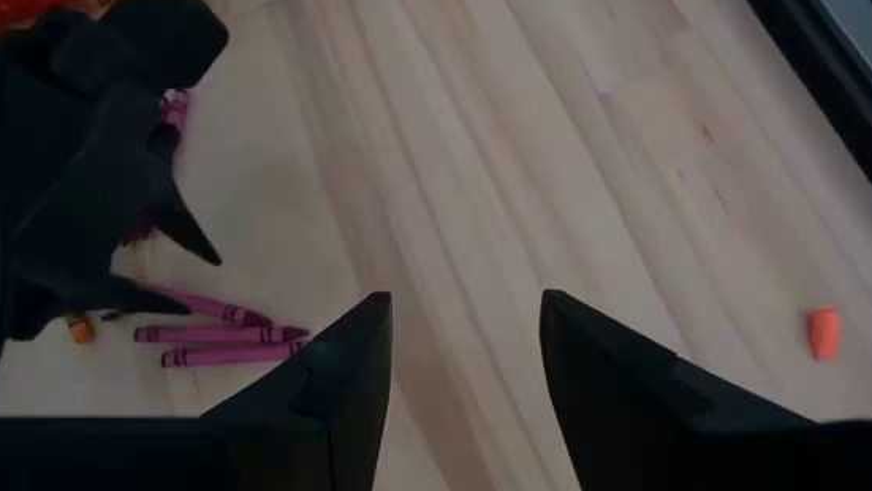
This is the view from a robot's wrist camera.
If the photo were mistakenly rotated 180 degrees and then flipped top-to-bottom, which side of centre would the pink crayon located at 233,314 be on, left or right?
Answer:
right
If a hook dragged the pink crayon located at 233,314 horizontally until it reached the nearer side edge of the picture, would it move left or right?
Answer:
left
